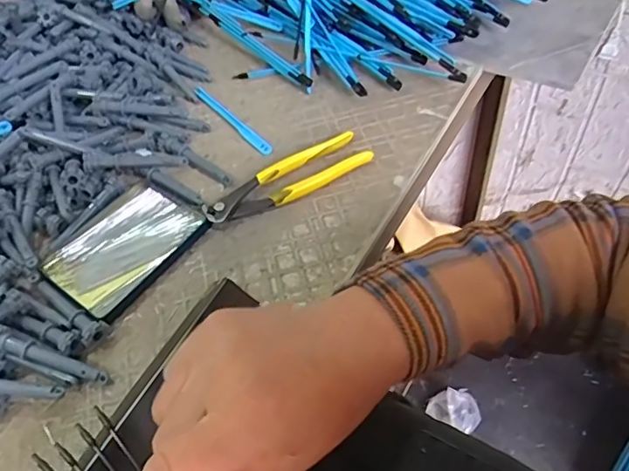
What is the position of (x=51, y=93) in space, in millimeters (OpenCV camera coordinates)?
(-275, -149, 569)

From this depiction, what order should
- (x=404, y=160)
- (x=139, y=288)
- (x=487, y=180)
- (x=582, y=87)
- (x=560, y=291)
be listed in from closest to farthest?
1. (x=560, y=291)
2. (x=139, y=288)
3. (x=404, y=160)
4. (x=582, y=87)
5. (x=487, y=180)

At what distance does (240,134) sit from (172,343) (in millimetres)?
245

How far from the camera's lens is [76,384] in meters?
0.41

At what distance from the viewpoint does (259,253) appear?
0.47 metres

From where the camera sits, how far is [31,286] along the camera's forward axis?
1.537ft

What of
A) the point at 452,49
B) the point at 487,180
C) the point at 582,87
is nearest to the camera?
the point at 452,49

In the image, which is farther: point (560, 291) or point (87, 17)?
point (87, 17)

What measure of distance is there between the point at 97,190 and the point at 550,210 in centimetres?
40.4

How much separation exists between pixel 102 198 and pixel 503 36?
0.47 m

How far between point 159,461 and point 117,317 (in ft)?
0.88

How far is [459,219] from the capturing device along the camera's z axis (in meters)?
1.08

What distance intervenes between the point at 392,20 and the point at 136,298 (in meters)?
0.39

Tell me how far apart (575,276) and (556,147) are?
0.61m

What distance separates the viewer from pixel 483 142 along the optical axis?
92.2 centimetres

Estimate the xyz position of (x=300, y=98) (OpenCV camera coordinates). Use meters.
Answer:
(-0.016, -0.152, 0.600)

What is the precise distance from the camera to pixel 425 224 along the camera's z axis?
99.8cm

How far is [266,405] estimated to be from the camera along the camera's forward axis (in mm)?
208

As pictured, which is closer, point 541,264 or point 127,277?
point 541,264

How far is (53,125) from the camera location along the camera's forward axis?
0.56m

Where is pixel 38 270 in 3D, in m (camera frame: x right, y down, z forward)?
(-0.237, 0.030, 0.466)

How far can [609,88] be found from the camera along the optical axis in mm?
716

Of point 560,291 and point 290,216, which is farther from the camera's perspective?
point 290,216
